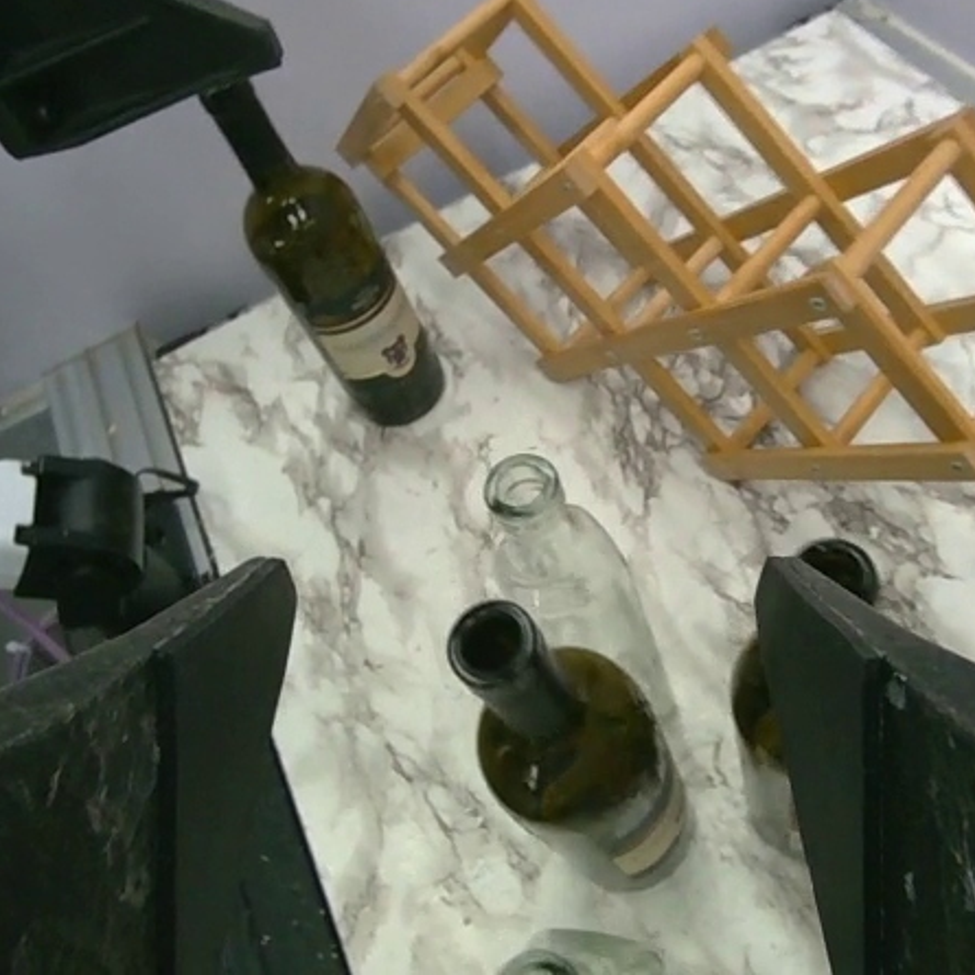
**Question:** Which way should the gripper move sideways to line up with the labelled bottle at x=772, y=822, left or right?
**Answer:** right

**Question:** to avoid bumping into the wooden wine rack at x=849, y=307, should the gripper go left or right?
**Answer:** left

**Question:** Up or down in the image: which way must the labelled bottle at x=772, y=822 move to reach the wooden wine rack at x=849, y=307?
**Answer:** up

